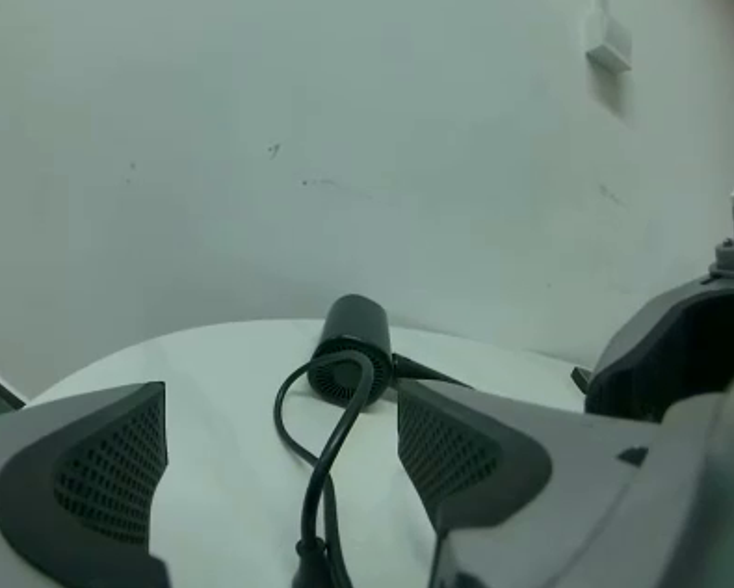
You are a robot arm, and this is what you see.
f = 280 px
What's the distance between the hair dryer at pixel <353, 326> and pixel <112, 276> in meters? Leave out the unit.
0.474
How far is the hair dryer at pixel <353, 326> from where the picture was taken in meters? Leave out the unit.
0.251
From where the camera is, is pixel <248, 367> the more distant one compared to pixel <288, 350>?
nope
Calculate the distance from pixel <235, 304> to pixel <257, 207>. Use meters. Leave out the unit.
0.166
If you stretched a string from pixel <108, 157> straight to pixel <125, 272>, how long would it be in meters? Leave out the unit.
0.215
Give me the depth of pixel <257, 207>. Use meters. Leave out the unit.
0.379
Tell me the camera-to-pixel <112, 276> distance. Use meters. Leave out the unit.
0.384
